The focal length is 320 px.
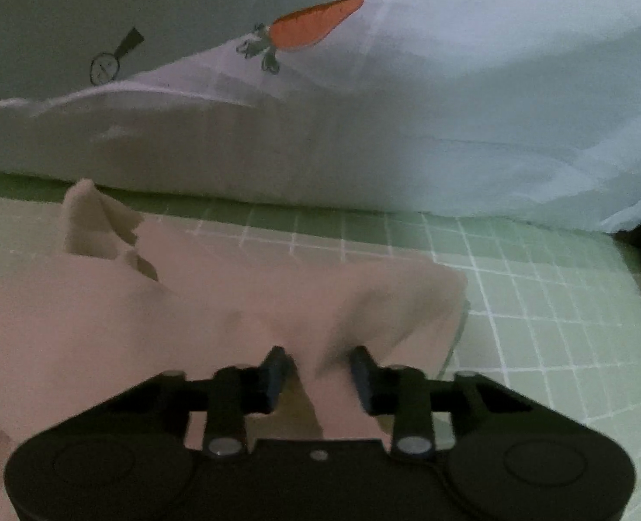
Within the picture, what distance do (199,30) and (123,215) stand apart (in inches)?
5.37

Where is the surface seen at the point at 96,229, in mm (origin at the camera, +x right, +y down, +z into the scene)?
(-150, -23, 180)

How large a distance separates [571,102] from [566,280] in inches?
6.84

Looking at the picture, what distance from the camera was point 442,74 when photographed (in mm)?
150

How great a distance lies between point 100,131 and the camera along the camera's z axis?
7.48 inches

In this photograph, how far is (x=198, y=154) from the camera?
20.8 cm

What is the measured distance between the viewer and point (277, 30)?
0.144m

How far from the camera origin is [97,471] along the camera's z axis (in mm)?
38

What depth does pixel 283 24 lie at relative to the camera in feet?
0.465

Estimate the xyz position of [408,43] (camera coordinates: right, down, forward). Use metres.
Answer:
(0.046, -0.116, 0.140)

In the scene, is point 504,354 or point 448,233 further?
point 448,233

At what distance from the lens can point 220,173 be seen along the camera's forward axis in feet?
0.734

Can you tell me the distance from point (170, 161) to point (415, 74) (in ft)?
0.583

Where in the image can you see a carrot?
(315,21)

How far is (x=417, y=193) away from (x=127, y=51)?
0.761 feet

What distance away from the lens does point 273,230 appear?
24.2cm

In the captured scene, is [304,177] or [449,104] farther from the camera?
[304,177]

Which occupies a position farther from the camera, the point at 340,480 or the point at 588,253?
the point at 588,253
